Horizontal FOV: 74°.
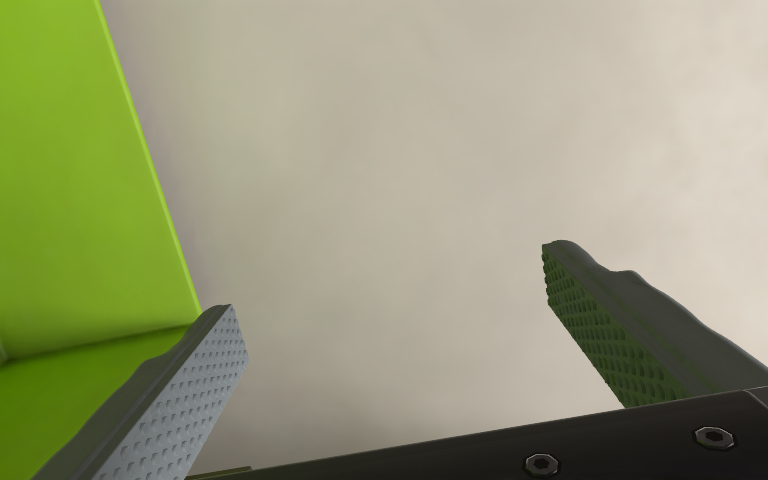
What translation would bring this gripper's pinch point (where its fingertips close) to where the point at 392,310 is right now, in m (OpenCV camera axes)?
(0.012, 0.096, 0.685)

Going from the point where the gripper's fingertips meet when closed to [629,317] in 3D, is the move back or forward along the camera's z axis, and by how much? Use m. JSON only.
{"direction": "back", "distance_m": 0.068}

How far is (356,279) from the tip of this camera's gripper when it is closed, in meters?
0.675

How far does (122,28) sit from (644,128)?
79.6 cm

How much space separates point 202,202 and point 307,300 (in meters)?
0.234

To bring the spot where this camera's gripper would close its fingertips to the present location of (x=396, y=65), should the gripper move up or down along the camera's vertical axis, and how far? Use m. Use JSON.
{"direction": "up", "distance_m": 0.283}

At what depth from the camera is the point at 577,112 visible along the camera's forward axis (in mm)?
775

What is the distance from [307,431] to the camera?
0.938 meters

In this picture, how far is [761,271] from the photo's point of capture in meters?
0.835

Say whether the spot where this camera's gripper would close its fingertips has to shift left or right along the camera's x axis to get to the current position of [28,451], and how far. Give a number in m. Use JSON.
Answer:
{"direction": "left", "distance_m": 0.379}

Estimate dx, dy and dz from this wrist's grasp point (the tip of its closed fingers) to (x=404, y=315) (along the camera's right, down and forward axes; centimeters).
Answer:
(3.3, 10.5, 68.7)

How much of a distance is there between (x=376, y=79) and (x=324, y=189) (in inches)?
7.36

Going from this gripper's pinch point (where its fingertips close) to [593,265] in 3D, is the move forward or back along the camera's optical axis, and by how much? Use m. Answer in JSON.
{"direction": "back", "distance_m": 0.036}

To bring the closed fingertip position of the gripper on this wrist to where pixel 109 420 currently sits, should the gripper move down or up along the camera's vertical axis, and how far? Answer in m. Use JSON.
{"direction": "down", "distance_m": 0.019}

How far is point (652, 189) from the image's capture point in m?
0.803

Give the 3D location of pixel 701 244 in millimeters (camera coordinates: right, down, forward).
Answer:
(511, 7, 825)

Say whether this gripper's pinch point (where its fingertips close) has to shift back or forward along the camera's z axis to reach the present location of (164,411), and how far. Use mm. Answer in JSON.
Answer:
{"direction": "back", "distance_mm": 55}

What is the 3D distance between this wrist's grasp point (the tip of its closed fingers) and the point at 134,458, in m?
0.094

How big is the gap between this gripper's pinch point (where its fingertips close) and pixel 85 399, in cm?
60.9

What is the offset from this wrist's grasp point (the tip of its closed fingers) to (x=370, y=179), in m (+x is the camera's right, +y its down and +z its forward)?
(-0.023, -0.119, 0.626)
